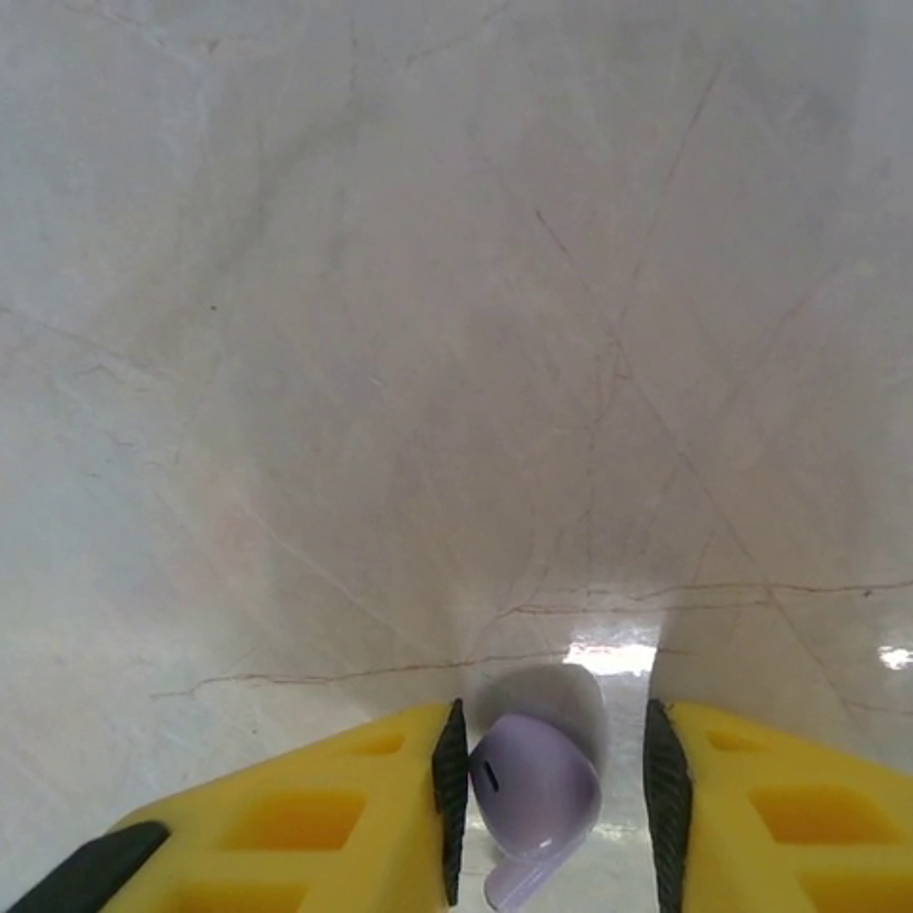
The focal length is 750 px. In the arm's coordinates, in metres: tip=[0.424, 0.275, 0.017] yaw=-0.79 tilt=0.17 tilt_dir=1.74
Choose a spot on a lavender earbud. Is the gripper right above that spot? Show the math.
Lavender earbud: at (537, 780)
Going straight down, the gripper lands at: (554, 741)
Error right in the image ≈ -0.001 m
Error up in the image ≈ -0.001 m
Image right, in the arm's axes = (cos(yaw), sin(yaw)) = (cos(-0.79), sin(-0.79)) = (0.704, -0.710)
Image up, in the arm's axes = (-sin(yaw), cos(yaw)) = (0.710, 0.704)
Move = error right × image right + error up × image up = -0.001 × (0.704, -0.710) + (-0.001) × (0.710, 0.704) = (-0.001, 0.000) m
Goal = tip + move = (0.424, 0.275) + (-0.001, 0.000) = (0.423, 0.275) m
Distance to move = √((-0.001)² + 0.000²) = 0.001 m
Lined up (within 0.02 m)? 0.001 < 0.02, so yes
